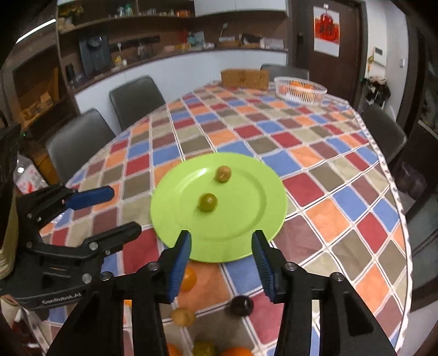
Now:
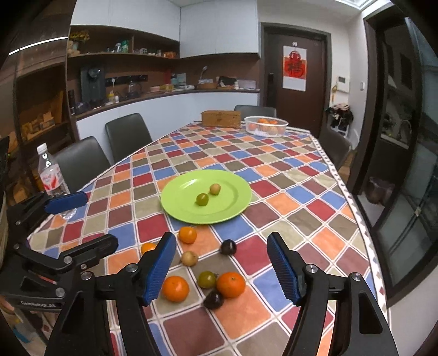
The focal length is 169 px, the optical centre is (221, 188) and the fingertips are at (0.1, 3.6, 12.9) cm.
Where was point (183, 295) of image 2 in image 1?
out of view
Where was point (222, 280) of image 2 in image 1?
out of view
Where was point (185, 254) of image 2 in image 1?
[177, 313]
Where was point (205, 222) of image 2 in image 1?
[211, 259]
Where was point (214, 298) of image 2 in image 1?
out of view
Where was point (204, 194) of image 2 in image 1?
[211, 196]
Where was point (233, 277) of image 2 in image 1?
[240, 354]
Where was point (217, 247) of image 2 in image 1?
[227, 299]
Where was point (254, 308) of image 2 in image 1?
out of view
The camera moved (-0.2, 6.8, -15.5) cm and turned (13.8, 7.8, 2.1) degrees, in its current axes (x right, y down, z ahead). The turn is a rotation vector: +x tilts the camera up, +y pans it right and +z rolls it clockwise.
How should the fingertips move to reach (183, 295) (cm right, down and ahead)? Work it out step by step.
In image 1: out of view, so can't triangulate
Estimated depth ≈ 19.5 cm
Right of the camera ≈ -5.3 cm
Down from the camera ≈ 14.6 cm
Offset = (right, down, depth) - fingertips = (-5.3, 14.6, 19.5) - (0.1, 3.6, 12.9) = (-5.4, 11.0, 6.6) cm
Between the fingers? no
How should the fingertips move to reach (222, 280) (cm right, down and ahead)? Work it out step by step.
In image 1: out of view, so can't triangulate
Estimated depth ≈ 21.2 cm
Right of the camera ≈ 0.1 cm
Down from the camera ≈ 12.9 cm
Offset = (right, down, depth) - fingertips = (0.1, 12.9, 21.2) - (0.1, 3.6, 12.9) = (0.0, 9.3, 8.3) cm
Between the fingers? no
